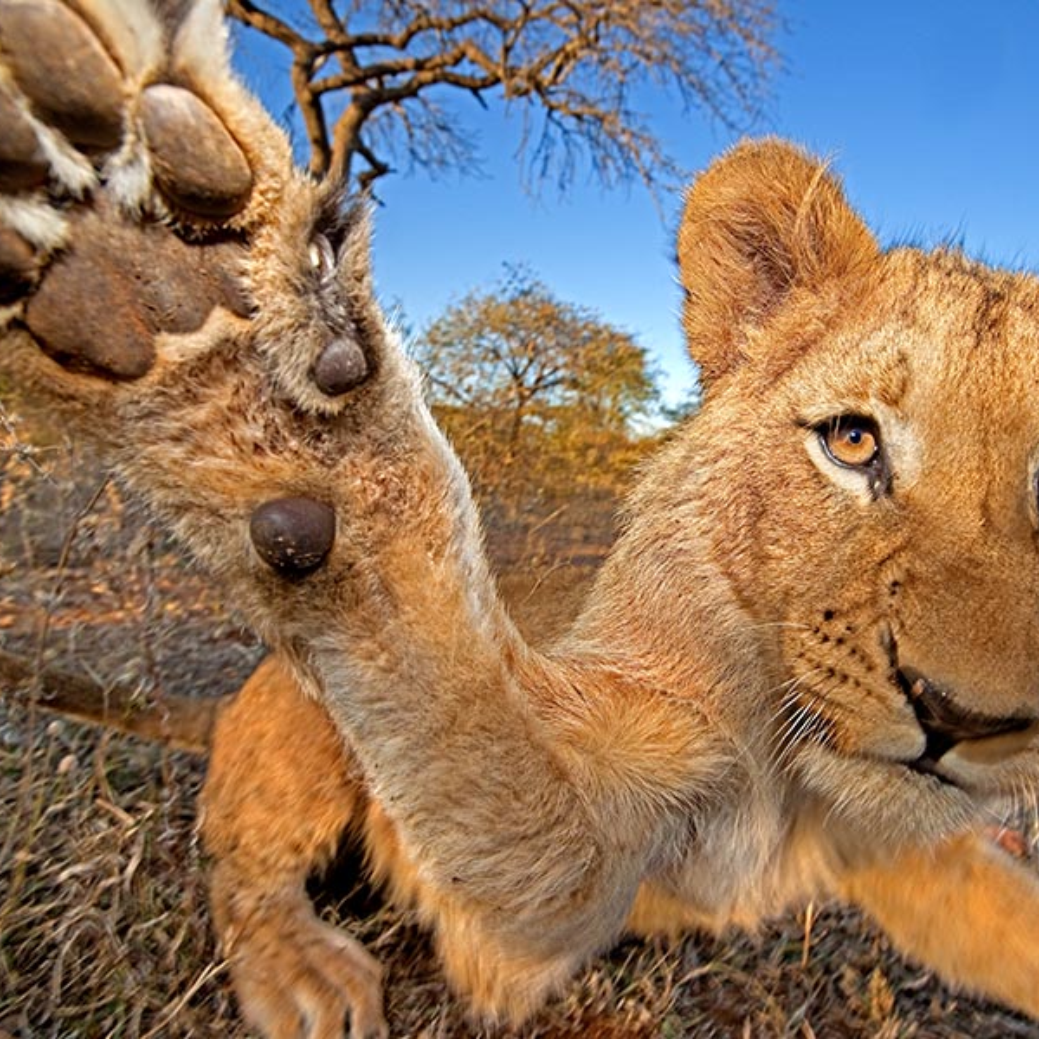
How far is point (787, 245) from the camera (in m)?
0.358
